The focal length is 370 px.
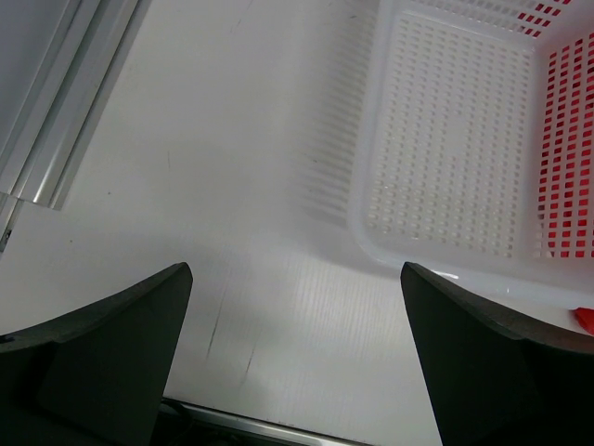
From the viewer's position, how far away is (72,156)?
1.150 feet

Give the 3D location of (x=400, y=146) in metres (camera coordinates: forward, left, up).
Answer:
(0.394, -0.110, 0.089)

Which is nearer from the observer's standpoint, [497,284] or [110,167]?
[497,284]

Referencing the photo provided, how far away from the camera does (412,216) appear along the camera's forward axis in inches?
15.13

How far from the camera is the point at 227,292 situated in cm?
35.5

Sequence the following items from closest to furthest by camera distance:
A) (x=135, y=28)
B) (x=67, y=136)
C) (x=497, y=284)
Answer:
(x=497, y=284) → (x=67, y=136) → (x=135, y=28)

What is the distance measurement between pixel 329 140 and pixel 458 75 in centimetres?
17.3

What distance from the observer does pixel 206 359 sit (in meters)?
0.345

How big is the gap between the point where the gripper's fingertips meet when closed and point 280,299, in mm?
218

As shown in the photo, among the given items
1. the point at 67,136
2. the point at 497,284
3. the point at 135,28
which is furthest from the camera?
the point at 135,28

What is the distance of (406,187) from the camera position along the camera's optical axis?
388mm

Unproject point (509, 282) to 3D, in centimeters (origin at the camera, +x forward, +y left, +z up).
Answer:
(27.8, -16.2, -4.1)

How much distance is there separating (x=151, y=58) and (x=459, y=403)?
0.412 m

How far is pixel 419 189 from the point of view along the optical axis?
15.32 inches

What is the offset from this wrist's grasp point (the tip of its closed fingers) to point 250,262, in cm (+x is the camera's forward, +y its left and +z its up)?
(21.2, 4.7, -1.6)

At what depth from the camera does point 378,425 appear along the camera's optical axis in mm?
354

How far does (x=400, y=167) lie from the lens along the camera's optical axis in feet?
1.278

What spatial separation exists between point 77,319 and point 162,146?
310mm

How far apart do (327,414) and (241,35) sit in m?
0.402

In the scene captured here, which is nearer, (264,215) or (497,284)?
(497,284)

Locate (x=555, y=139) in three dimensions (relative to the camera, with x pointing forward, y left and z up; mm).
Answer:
(396, -282, 98)

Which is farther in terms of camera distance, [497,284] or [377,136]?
[377,136]

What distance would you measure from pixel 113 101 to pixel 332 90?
22.9 centimetres

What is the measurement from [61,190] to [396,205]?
33.4 centimetres

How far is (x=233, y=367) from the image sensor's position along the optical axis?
0.347 meters

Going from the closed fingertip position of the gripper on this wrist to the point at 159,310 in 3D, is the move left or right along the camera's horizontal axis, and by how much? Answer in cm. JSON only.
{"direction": "left", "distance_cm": 4.4}

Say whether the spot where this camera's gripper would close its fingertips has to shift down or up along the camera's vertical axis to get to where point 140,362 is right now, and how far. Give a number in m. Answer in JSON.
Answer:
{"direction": "down", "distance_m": 0.022}
